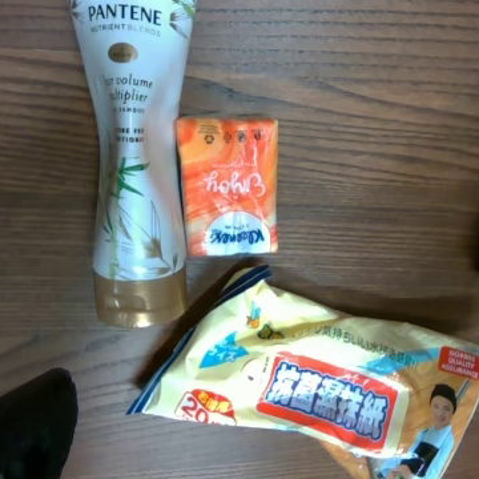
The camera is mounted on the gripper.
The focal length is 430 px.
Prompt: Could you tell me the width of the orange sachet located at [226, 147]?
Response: Roughly 4.8 centimeters.

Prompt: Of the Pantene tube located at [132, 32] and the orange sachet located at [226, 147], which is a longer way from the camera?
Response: The orange sachet is further away.

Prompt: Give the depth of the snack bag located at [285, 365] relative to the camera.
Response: Roughly 26.8 centimeters.

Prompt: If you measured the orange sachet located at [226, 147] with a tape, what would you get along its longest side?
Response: My estimate is 7.3 centimeters.

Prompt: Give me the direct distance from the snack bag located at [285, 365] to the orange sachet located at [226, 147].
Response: About 13.7 centimeters.

